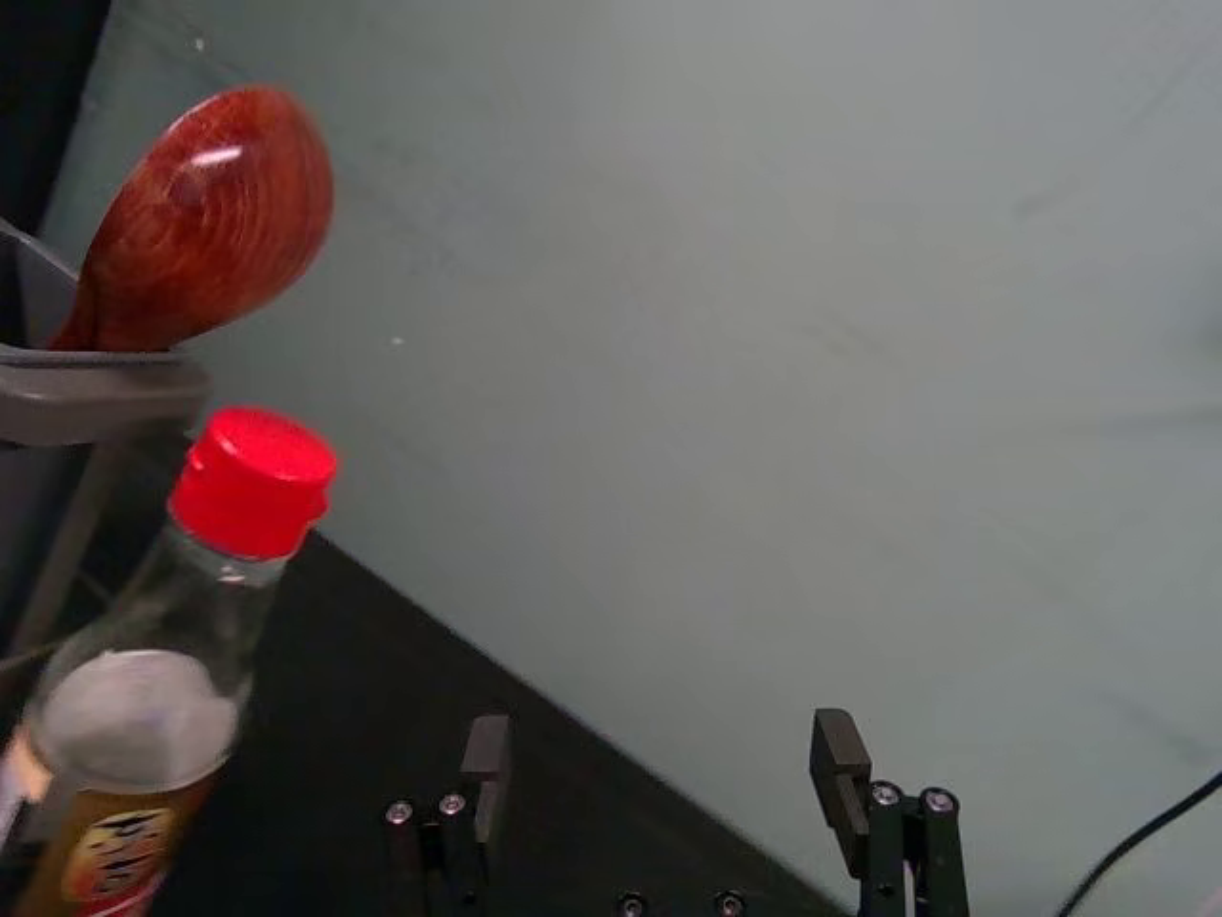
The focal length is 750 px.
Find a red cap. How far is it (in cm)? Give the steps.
Pixel: (249, 497)
Edge pixels: (222, 550), (288, 419)
Span in pixels = √((288 − 222)² + (550 − 419)²) = 147 px
Real span ≈ 3.3 cm
Depth = focal length × real span ÷ span in pixels = 750 × 3.3 ÷ 147 = 16.8 cm
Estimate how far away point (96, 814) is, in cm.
17.3
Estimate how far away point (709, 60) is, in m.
0.642
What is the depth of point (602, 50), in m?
0.662
